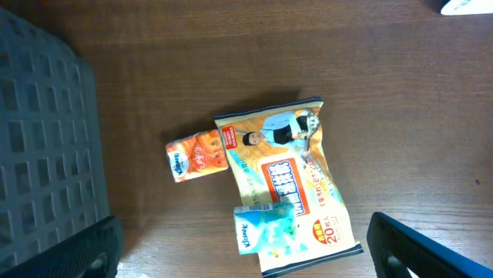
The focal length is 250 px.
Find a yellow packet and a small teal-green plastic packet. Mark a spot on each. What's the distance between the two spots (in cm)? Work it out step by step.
Yellow packet: pixel (271, 135), depth ≈ 30.1 cm
Small teal-green plastic packet: pixel (264, 221), depth ≈ 29.4 cm
Gap in the image plane ≈ 10.1 cm
Depth gap = 30.1 − 29.4 = 0.7 cm
Total distance = √(gap in the image plane² + depth gap²) = √(10.1² + 0.7²) = 10.1 cm
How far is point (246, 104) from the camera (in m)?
0.340
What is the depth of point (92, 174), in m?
0.330
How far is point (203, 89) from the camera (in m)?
0.344
